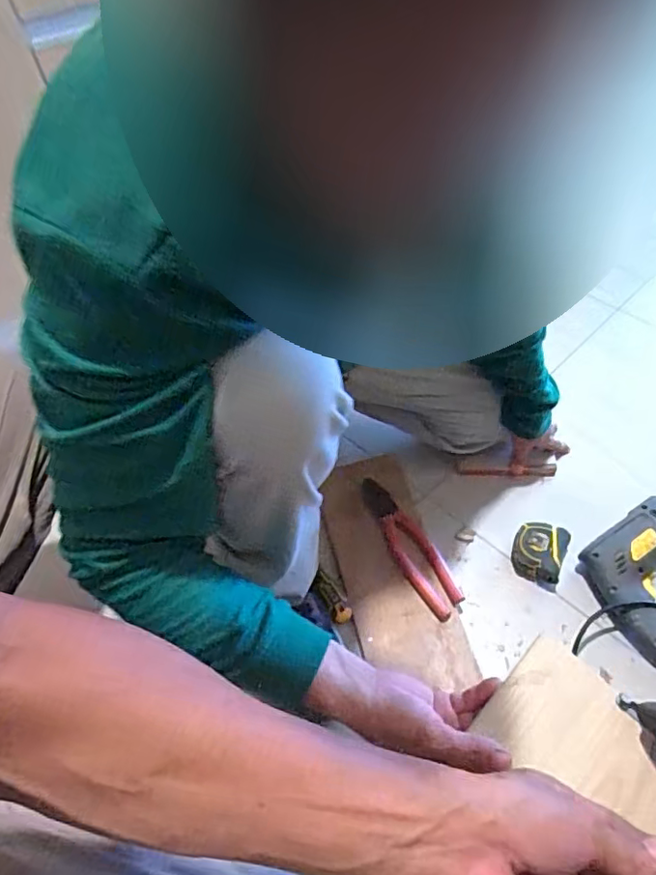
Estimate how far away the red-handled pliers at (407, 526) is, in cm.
77.7
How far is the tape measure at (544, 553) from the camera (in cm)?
76.8
